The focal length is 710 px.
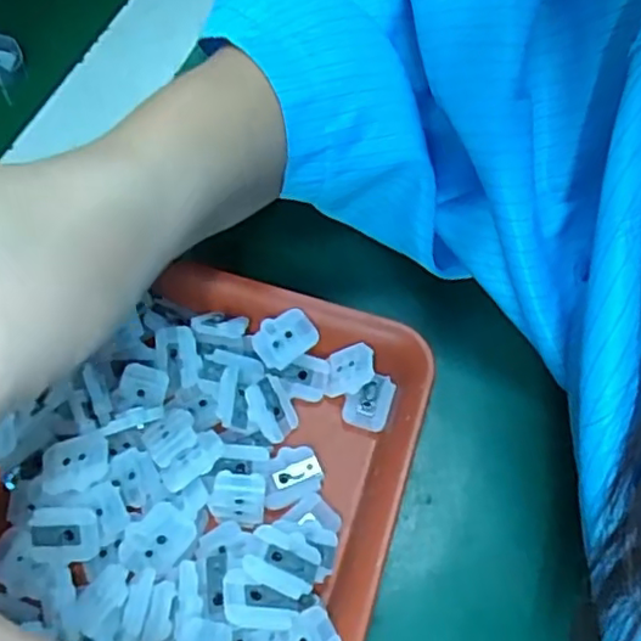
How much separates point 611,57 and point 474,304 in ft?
0.336

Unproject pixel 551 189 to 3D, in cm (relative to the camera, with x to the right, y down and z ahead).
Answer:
(8.4, -4.8, 25.3)

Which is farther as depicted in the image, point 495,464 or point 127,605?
point 495,464

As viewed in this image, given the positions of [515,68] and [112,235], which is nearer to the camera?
[112,235]

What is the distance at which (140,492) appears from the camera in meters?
0.228

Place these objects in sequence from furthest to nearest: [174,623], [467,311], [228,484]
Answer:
[467,311] > [228,484] > [174,623]

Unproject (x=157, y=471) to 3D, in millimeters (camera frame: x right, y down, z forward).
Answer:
(-52, 48, 229)

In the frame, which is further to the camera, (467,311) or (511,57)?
(467,311)

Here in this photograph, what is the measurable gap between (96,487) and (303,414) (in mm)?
72

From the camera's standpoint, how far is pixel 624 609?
18.9cm

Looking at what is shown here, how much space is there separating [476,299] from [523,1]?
114mm

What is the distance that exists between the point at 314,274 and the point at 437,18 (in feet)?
0.370

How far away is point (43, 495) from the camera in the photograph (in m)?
0.224

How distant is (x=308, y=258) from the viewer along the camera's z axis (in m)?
0.293

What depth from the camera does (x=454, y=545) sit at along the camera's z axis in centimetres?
23.9

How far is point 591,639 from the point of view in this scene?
0.596 ft

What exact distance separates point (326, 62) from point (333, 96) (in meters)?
0.012

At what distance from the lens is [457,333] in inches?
10.89

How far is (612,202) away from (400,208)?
97 mm

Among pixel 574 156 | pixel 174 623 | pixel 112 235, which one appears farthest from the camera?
pixel 574 156

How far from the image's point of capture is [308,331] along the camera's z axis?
252mm

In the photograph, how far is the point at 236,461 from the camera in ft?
0.762

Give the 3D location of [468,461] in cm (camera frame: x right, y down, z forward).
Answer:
(5.2, 5.0, 25.2)
